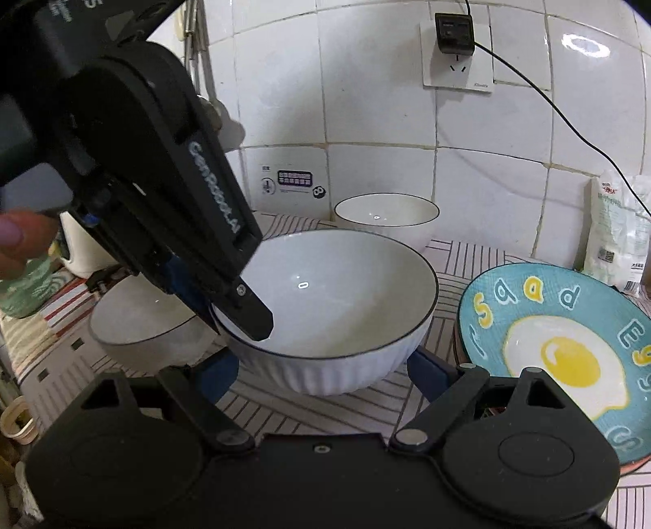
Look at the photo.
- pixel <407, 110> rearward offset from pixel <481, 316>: 133 mm.
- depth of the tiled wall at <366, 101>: 344 mm.
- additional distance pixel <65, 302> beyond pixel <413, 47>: 45 mm.
